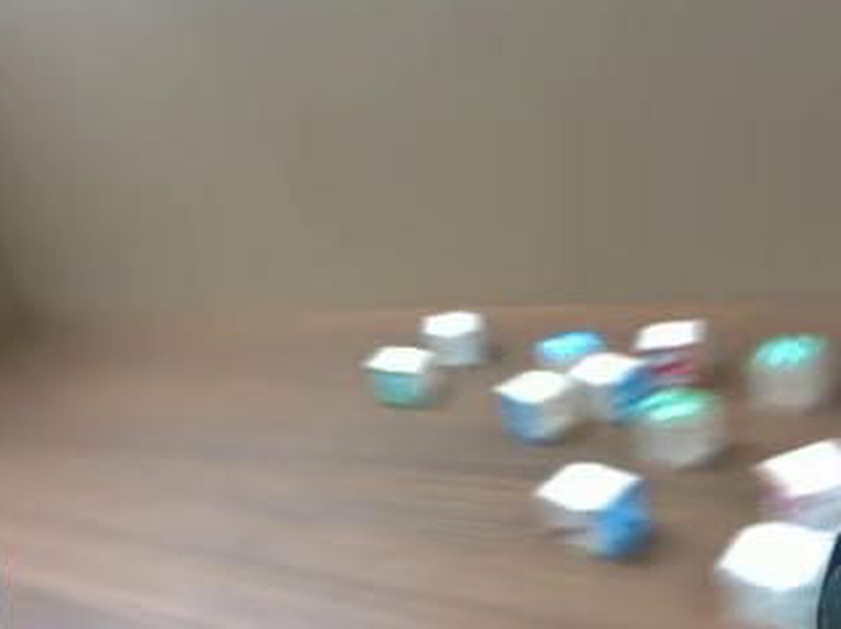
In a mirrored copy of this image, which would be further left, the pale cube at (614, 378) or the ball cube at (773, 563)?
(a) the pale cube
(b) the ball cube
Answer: b
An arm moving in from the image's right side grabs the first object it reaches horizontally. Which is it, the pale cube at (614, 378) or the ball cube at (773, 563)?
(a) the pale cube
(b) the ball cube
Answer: b
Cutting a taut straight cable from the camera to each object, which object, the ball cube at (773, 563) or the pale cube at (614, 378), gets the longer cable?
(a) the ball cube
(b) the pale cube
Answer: b
